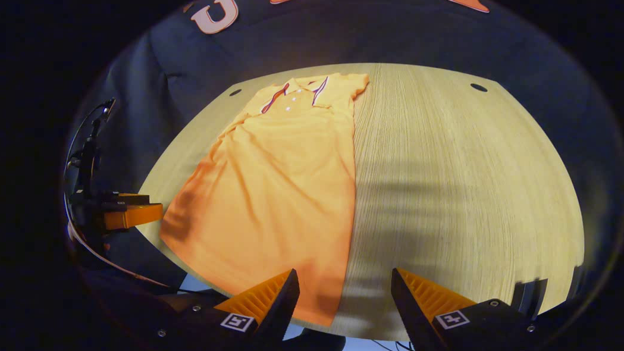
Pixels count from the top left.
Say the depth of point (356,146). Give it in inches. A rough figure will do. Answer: 10 in.
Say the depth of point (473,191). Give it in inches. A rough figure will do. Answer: 6 in.
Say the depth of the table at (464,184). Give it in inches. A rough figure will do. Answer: 7 in.
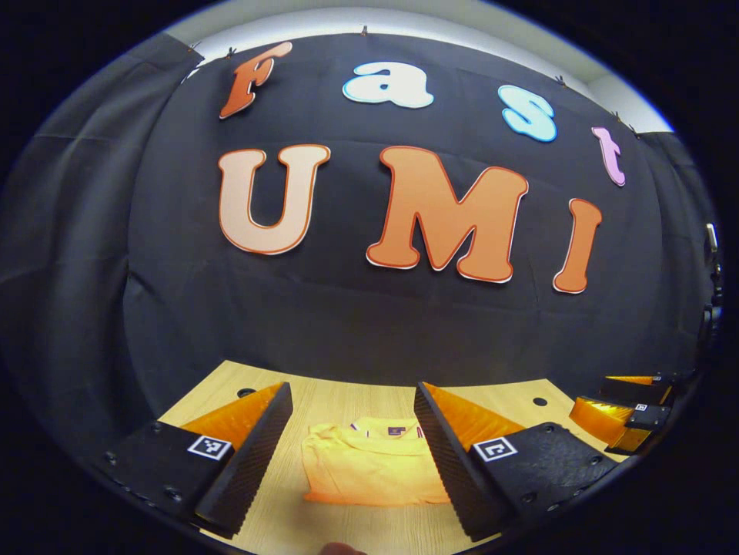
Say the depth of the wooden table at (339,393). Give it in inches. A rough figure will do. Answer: 24 in.
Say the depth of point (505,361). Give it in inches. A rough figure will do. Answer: 25 in.
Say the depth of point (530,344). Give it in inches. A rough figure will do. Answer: 24 in.
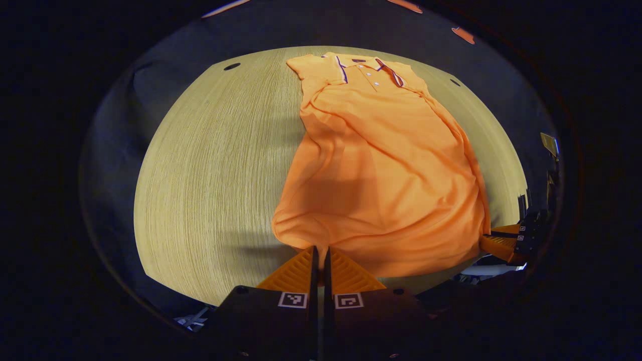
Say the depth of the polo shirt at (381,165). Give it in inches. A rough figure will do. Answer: 7 in.
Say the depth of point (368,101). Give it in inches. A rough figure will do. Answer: 9 in.
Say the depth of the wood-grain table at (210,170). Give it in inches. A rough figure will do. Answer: 7 in.
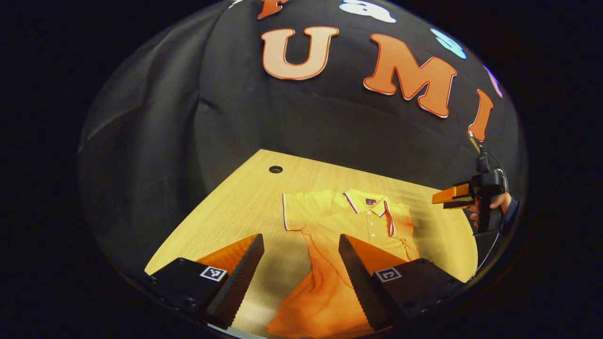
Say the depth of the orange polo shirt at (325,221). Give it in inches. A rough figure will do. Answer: 15 in.
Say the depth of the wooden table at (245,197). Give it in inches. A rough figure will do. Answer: 17 in.
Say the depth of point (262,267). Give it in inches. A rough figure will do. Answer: 10 in.
